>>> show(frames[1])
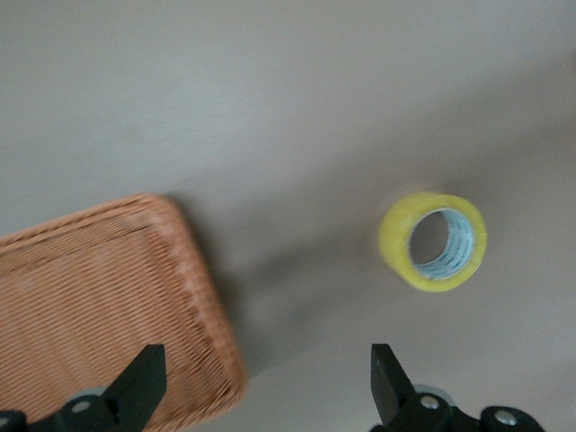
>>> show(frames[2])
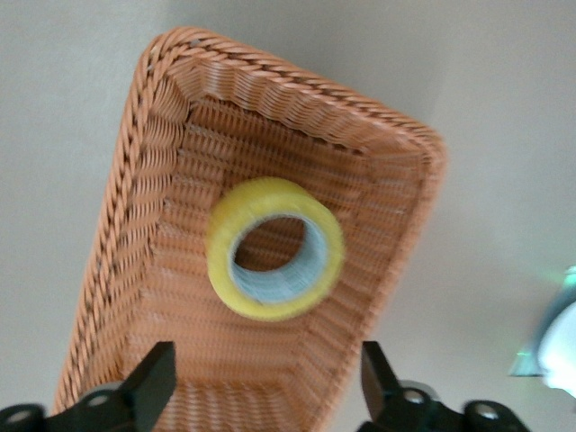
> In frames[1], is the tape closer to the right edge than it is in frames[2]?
yes
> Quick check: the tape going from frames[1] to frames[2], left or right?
left
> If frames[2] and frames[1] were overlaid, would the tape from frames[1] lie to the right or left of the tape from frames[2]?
right
